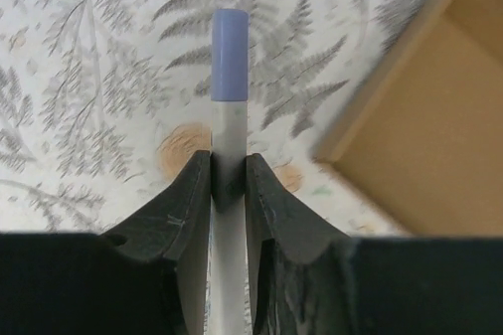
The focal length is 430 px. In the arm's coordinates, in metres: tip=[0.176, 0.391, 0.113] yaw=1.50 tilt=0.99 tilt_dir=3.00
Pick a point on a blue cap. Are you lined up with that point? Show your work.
Blue cap: at (230, 65)
Spot straight below the gripper: (228, 162)
Gap right in the image ≈ 0.000 m
Gap up in the image ≈ 0.031 m
Image right, in the arm's axes = (cos(yaw), sin(yaw)) = (cos(1.50), sin(1.50)) = (0.071, 0.997)
Image up, in the arm's axes = (-sin(yaw), cos(yaw)) = (-0.997, 0.071)
Move = gap right · image right + gap up · image up = 0.000 · (0.071, 0.997) + 0.031 · (-0.997, 0.071) = (-0.031, 0.002) m
New position = tip + move = (0.176, 0.391) + (-0.031, 0.002) = (0.145, 0.393) m
Length of the move = √((-0.031)² + 0.002²) = 0.031 m
Lined up (within 0.02 m)? 0.031 ≥ 0.02, so no
